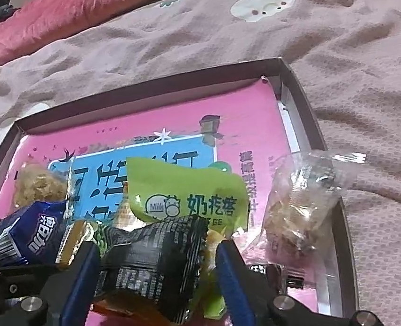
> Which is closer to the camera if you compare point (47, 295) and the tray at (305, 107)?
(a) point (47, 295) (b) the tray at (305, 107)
a
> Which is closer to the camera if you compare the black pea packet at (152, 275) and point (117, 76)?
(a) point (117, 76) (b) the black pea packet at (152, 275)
b
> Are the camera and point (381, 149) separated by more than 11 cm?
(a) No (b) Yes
b
